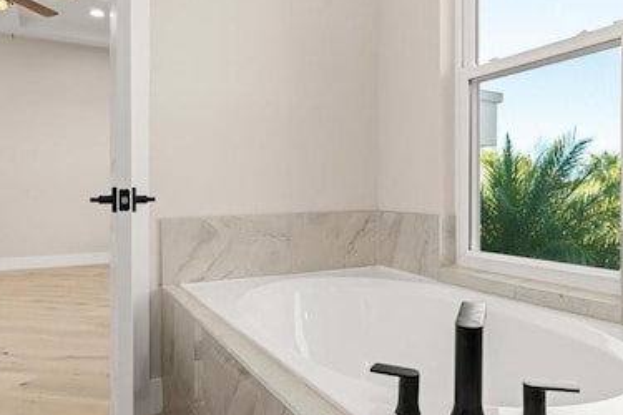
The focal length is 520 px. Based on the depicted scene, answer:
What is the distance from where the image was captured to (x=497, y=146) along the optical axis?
6.83ft

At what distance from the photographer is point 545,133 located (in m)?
1.85

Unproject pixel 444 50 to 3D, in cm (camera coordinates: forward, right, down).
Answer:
(220, 59, -69)

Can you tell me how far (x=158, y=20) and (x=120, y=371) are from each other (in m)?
1.42

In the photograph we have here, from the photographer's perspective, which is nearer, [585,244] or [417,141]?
[585,244]

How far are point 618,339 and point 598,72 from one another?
0.90m

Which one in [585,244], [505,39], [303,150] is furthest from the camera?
[303,150]

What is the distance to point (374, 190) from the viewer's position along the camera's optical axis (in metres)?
2.66

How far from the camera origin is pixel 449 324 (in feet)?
6.07

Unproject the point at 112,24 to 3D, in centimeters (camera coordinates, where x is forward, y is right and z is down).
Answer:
(171, -62, -59)

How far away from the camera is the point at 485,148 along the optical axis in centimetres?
215

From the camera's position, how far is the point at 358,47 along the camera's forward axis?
259 centimetres

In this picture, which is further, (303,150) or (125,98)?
(303,150)

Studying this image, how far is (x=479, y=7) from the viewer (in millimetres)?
2172

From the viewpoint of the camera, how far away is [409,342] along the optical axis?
1938mm

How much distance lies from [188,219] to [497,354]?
4.46 feet

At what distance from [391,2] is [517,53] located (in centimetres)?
84

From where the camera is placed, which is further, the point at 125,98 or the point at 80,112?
the point at 80,112

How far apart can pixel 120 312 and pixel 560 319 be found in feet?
4.08

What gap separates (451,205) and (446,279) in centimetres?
33

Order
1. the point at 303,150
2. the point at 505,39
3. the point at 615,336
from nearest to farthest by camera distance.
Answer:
the point at 615,336 < the point at 505,39 < the point at 303,150

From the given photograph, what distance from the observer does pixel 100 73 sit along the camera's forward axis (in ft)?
20.8

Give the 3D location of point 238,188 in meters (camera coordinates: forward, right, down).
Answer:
(2.38, -0.32, -0.09)
